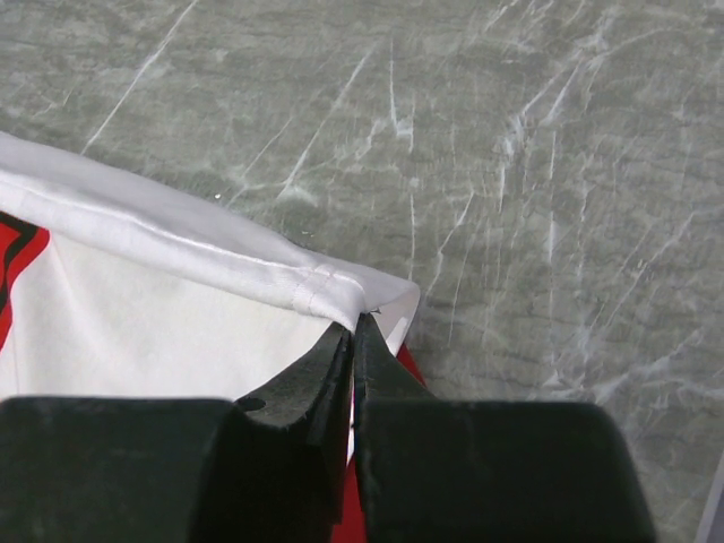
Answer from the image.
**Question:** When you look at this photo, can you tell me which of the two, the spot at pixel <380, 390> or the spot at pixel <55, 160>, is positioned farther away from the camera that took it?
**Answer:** The spot at pixel <55, 160>

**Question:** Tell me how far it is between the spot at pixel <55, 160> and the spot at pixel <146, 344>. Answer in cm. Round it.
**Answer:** 10 centimeters

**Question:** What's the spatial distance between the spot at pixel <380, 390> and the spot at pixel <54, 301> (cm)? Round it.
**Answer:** 25 centimeters

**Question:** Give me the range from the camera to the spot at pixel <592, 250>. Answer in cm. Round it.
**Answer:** 23 centimeters

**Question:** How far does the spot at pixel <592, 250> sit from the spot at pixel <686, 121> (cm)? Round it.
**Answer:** 9 centimeters

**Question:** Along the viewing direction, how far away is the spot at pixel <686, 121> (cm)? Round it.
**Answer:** 23 centimeters

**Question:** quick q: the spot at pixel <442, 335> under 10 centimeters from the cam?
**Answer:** No

